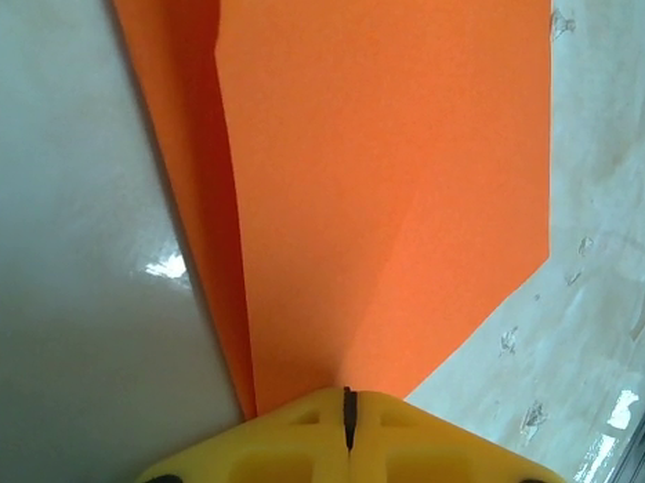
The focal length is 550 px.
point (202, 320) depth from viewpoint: 3 in
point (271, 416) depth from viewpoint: 3 in
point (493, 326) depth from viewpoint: 5 in
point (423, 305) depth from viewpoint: 4 in
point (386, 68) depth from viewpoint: 3 in
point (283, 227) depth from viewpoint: 3 in
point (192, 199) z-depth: 3 in
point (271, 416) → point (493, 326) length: 3 in
